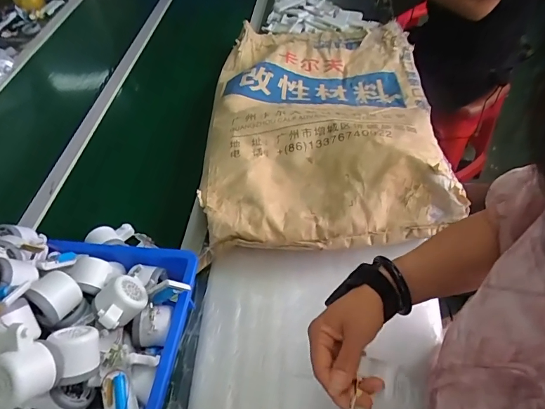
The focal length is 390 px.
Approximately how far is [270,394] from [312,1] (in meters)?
1.212

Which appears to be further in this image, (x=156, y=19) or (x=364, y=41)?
(x=156, y=19)

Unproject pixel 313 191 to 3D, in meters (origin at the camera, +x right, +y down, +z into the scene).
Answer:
(0.072, -0.023, 0.680)

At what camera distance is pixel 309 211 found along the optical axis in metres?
0.666

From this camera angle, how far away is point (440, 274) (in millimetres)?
440

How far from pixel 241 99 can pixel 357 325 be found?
1.949ft

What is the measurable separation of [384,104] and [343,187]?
0.330 m

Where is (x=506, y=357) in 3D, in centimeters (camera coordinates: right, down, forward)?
(17.2, 11.2, 28.5)

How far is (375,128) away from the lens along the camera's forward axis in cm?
70.7

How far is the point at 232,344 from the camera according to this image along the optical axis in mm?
584

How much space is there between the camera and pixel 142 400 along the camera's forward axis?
520 mm

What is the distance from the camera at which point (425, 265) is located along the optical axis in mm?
438

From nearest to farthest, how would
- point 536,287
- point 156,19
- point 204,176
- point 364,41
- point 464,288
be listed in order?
point 536,287 → point 464,288 → point 204,176 → point 364,41 → point 156,19

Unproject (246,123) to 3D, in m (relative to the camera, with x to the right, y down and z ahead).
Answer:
(-0.050, -0.160, 0.767)

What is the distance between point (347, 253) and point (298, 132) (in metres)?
0.238

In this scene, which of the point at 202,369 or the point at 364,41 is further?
the point at 364,41

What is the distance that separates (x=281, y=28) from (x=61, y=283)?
947mm

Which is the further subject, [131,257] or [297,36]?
[297,36]

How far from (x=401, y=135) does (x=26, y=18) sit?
130.0 centimetres

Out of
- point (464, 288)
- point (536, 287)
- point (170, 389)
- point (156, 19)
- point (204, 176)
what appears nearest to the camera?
point (536, 287)

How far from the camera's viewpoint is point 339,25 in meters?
1.159

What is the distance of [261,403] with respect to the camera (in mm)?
538

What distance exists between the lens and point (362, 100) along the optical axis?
3.002 feet
